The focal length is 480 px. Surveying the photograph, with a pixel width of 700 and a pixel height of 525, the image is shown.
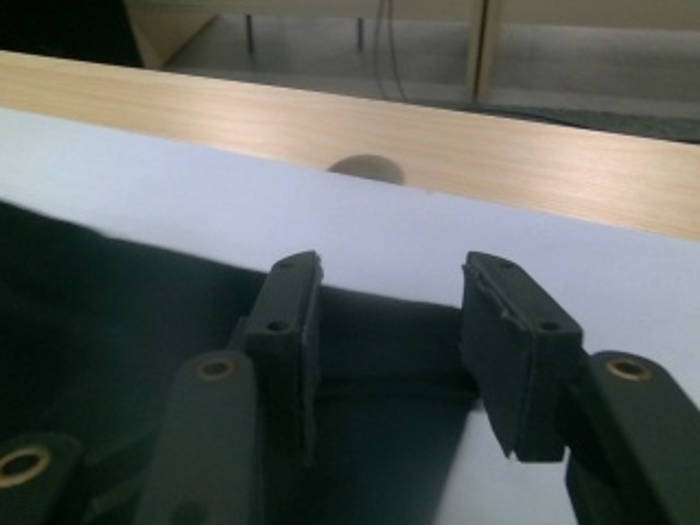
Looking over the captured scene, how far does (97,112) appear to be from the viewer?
372 mm

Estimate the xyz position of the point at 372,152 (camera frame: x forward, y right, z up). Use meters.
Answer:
(0.305, 0.015, 0.071)

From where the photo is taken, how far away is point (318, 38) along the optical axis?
177.3cm

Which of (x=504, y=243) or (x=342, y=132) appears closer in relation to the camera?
(x=504, y=243)

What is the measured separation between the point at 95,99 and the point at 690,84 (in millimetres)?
1590

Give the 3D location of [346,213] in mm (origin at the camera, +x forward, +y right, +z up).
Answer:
(242, -2, 25)

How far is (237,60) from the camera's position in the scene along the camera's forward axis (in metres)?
1.741

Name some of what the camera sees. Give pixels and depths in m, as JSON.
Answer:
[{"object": "cloth", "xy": [27, 285], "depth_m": 0.210}]

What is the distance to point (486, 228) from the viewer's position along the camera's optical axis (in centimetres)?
22.6

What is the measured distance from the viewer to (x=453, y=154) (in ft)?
0.970

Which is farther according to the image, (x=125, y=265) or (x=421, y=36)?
(x=421, y=36)

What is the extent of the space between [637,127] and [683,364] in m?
1.333

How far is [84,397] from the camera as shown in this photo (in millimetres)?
172

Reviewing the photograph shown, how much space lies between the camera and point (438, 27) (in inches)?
67.67

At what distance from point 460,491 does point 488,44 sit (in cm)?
134.6

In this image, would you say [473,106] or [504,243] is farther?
[473,106]

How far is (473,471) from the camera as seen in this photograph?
0.519ft

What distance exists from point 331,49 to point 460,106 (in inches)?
22.86
